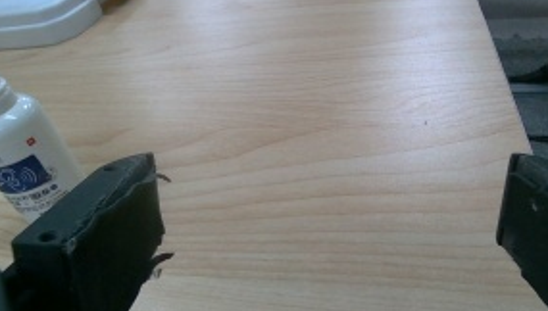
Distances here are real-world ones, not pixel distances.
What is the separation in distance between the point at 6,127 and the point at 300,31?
18.6cm

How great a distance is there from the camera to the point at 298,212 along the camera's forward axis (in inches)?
6.37

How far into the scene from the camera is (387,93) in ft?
0.689

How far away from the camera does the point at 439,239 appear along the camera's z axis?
0.140m

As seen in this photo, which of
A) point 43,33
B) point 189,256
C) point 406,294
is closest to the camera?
point 406,294

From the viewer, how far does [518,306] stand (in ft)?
0.388

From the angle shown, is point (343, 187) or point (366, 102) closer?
point (343, 187)

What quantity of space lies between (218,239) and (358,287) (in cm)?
5.6

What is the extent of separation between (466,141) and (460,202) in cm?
3.6

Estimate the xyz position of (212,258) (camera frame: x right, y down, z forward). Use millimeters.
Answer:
(-22, 37, 153)

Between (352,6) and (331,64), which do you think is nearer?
(331,64)

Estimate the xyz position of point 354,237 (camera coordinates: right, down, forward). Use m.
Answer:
(0.029, 0.029, 0.148)

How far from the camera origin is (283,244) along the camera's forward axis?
5.96 inches

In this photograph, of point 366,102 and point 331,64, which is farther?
point 331,64

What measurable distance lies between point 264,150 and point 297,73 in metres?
0.067

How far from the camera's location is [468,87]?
0.659 ft

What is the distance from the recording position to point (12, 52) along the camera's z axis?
0.348m

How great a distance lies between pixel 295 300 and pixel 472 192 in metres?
0.077

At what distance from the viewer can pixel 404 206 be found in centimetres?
15.4

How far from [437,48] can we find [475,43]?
2.2cm

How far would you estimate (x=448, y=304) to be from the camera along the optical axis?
123mm

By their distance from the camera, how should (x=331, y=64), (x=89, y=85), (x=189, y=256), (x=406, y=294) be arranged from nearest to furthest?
(x=406, y=294) < (x=189, y=256) < (x=331, y=64) < (x=89, y=85)

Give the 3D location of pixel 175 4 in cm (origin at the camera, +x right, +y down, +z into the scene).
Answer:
(-8.6, -13.3, 37.1)
